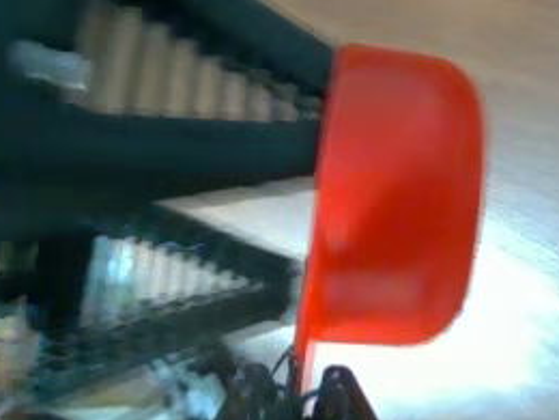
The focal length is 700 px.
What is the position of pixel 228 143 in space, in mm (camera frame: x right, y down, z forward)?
(-8, -10, 107)

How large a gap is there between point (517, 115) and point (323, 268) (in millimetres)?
193

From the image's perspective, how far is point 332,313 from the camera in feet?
0.316

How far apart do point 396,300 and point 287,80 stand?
0.158 feet

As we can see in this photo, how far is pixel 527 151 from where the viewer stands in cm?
25.7

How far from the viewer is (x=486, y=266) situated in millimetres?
273

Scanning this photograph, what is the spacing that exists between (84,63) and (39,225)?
2.9cm

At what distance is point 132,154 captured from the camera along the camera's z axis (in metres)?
0.100

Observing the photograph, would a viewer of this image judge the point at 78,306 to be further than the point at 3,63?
Yes

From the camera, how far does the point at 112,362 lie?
17.9 centimetres

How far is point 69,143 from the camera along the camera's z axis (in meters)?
0.097

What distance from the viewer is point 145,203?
0.341ft

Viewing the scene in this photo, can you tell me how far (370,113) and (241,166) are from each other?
0.073 ft

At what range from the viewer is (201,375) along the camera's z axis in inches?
17.08

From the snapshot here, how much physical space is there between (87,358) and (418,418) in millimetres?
174

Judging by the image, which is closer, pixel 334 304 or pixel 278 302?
pixel 334 304

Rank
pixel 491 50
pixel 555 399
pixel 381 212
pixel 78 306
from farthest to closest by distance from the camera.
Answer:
pixel 491 50
pixel 555 399
pixel 78 306
pixel 381 212

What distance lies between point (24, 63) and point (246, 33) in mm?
38

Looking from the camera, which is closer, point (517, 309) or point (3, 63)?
point (3, 63)

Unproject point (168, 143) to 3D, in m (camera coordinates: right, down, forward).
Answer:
(-0.016, -0.010, 0.103)

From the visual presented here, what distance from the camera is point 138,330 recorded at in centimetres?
18.1

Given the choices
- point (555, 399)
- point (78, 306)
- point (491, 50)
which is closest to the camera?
point (78, 306)

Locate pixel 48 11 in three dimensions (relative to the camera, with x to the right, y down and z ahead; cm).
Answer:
(-3.5, -3.0, 10.6)
